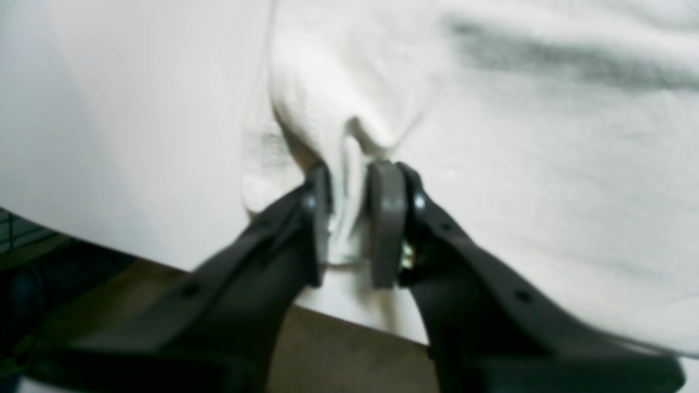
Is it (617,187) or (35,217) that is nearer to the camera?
(617,187)

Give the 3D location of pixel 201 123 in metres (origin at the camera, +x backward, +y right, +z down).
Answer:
(-0.116, -0.061, -0.030)

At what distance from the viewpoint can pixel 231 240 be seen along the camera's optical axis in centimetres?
12.4

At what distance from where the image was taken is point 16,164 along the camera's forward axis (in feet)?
0.438

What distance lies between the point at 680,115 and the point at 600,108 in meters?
0.024

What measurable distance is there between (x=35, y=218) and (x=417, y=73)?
185 millimetres

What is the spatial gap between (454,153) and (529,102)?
29 millimetres

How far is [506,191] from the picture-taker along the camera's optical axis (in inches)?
4.13

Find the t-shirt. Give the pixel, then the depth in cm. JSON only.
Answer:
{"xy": [546, 164], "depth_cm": 10.1}

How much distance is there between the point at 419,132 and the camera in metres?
0.103

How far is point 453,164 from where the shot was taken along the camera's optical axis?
107mm

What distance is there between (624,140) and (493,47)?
53 mm

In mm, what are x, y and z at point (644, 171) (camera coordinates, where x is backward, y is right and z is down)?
(-97, 96, -10)

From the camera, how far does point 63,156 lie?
0.129 metres

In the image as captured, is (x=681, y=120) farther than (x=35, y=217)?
No

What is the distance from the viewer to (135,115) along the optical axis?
12.0cm

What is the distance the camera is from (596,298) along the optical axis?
0.353ft
